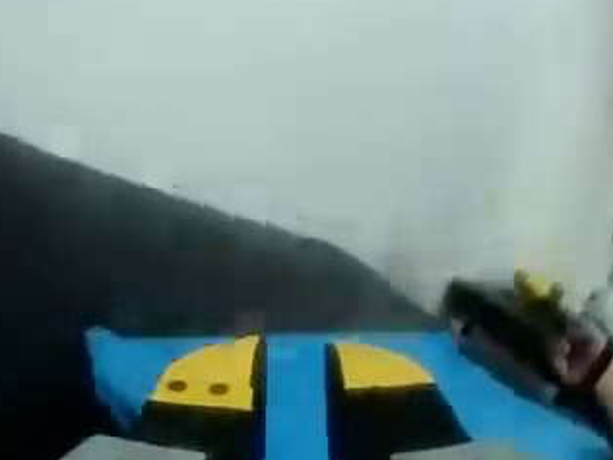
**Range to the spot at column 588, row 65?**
115.8cm.

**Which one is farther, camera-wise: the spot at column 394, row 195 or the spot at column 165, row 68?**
The spot at column 394, row 195 is the more distant one.

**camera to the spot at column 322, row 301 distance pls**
Estimated at 46.6cm.

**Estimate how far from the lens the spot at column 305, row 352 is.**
The camera is 33.2cm from the spot at column 305, row 352.

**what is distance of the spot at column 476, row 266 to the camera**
Approximately 133.5cm.

